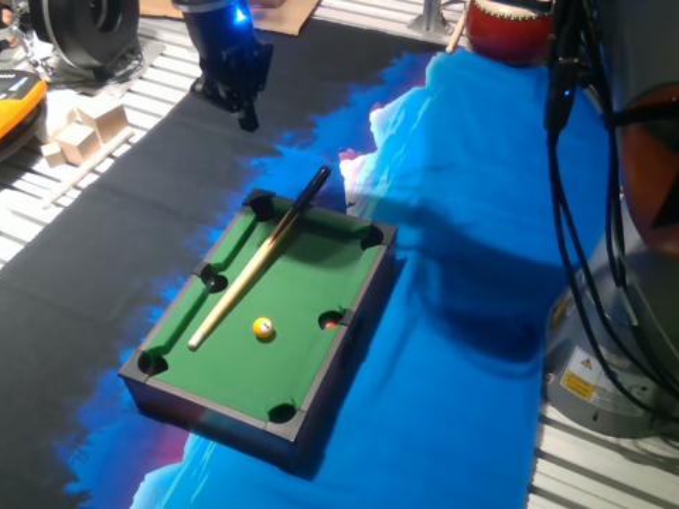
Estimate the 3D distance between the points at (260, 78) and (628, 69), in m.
0.452
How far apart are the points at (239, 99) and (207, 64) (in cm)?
6.2
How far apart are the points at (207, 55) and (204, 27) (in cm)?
3.5
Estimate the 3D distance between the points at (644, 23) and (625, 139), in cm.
8.6
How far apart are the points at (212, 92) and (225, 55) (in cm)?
4.4
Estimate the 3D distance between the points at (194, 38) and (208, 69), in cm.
3.6
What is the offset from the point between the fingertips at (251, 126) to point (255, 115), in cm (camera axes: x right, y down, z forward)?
0.7, -1.1, -1.7
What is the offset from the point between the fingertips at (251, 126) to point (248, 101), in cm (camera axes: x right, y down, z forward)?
0.0, -2.7, -2.7
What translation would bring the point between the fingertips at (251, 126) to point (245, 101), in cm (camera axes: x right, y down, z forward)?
-0.2, -2.3, -4.1
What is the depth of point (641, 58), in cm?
47.4
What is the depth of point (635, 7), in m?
0.461
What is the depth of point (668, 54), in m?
0.459
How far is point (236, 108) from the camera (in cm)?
79.7
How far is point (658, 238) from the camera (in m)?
0.510
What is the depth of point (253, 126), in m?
0.827
